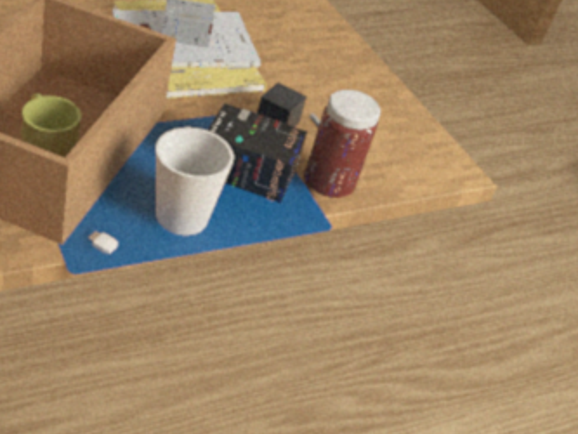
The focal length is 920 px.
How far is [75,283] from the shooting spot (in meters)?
1.810

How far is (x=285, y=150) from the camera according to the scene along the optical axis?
1.145 m

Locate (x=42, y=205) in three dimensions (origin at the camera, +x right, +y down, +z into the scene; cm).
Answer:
(-27.6, -1.2, 100.3)

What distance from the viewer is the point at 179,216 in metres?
1.064

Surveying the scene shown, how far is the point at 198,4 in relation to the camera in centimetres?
136.3

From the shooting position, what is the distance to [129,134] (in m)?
1.132

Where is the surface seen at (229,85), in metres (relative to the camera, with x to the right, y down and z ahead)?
(-0.085, -0.189, 1.316)

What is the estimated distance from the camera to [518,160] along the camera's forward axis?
245.6cm

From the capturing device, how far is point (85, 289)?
1.807m

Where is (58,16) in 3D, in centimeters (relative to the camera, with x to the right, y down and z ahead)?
(-31.0, -27.1, 119.9)

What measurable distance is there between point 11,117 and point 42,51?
12.5cm

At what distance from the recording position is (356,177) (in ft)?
3.894

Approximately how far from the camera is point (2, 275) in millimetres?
984
